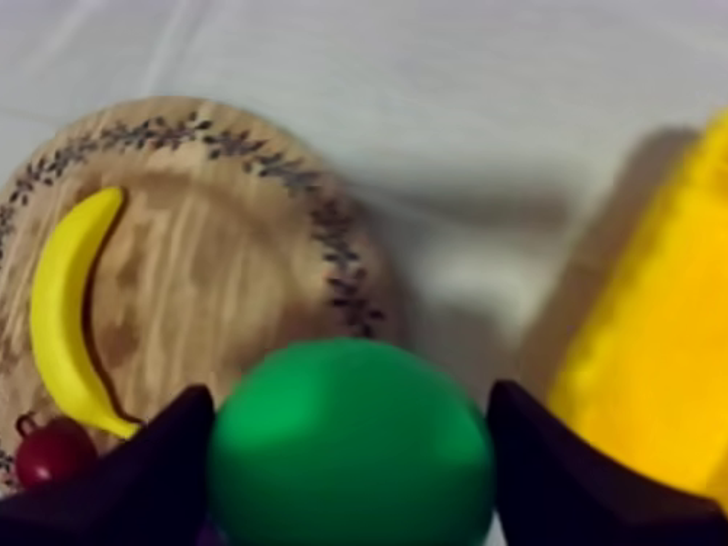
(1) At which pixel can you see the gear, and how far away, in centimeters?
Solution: Not in the image.
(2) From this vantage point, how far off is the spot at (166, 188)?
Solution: Roughly 32.0 centimeters.
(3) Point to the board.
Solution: (234, 276)
